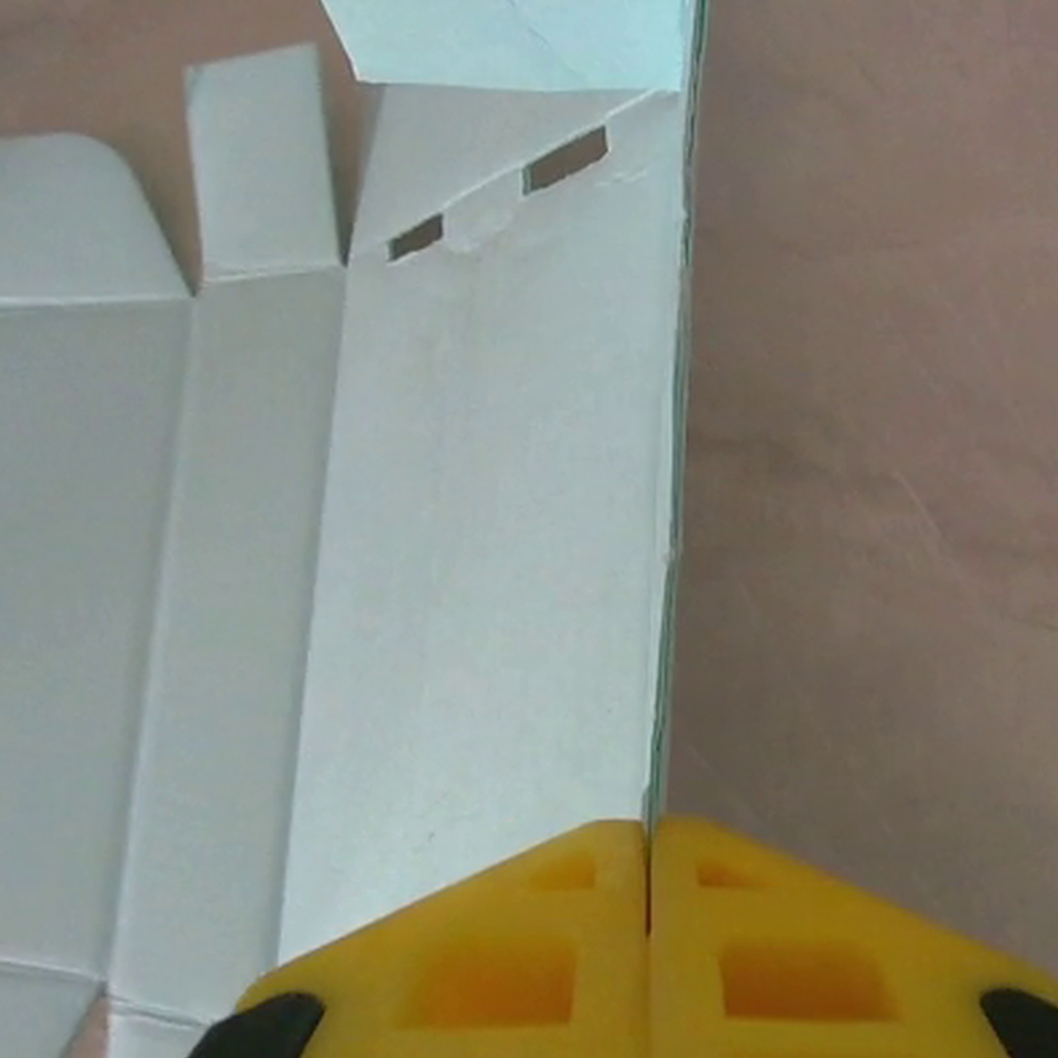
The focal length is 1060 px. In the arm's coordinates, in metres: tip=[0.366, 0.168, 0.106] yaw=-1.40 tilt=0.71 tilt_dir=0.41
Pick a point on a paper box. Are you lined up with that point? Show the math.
Paper box: pixel (234, 612)
Where the gripper would land if lowered vertically: (755, 804)
Offset right in the picture ≈ -0.105 m
Offset up in the picture ≈ 0.037 m
Picture right, in the arm's axes = (cos(yaw), sin(yaw)) = (cos(-1.40), sin(-1.40)) = (0.170, -0.985)
Picture up, in the arm's axes = (-sin(yaw), cos(yaw)) = (0.985, 0.170)
Move = offset right × picture right + offset up × picture up = -0.105 × (0.170, -0.985) + 0.037 × (0.985, 0.170) = (0.019, 0.110) m
Target = tip + move = (0.366, 0.168) + (0.019, 0.110) = (0.385, 0.278) m
Length of the move = √(0.019² + 0.110²) = 0.112 m
Lined up (within 0.02 m)? 0.112 ≥ 0.02, so no
